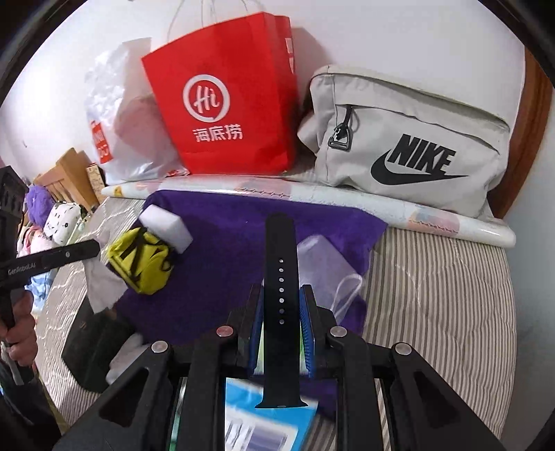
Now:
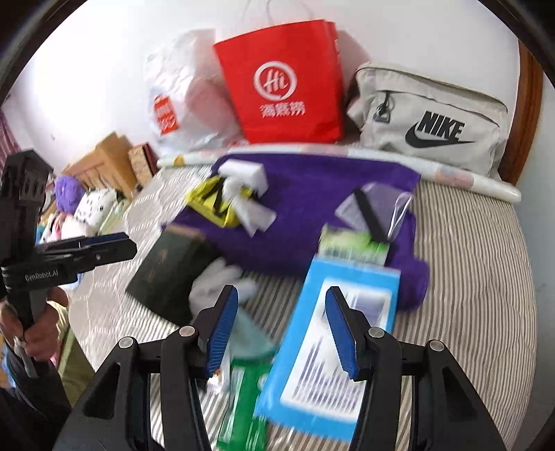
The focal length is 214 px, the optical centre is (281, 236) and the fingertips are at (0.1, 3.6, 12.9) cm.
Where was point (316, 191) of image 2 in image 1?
[249, 245]
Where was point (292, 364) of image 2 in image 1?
out of view
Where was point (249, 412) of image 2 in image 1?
out of view
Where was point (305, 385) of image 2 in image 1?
out of view
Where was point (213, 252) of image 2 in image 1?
[128, 327]
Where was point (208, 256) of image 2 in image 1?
[124, 331]
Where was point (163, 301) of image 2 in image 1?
[85, 376]
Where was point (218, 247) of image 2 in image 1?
[131, 322]
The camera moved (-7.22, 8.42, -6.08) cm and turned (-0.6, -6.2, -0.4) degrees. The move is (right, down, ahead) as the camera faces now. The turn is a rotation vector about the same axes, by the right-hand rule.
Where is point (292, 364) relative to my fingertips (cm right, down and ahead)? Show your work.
Match in image 1: out of view, so can't triangulate
Estimated depth ≈ 14.7 cm
Right of the camera ≈ 0.8 cm
Down from the camera ≈ 10.1 cm
From the fingertips = (right, down, depth) − fingertips = (0.8, 10.1, 14.7) − (0.1, 3.6, 12.9) = (0.7, 6.5, 1.8) cm
Between the fingers? no
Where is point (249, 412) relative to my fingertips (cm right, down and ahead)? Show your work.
Match in image 1: out of view, so can't triangulate
Estimated depth ≈ 16.5 cm
Right of the camera ≈ -3.4 cm
Down from the camera ≈ 18.5 cm
From the fingertips = (right, down, depth) − fingertips = (-3.4, 18.5, 16.5) − (0.1, 3.6, 12.9) = (-3.5, 14.9, 3.6) cm
Between the fingers? no
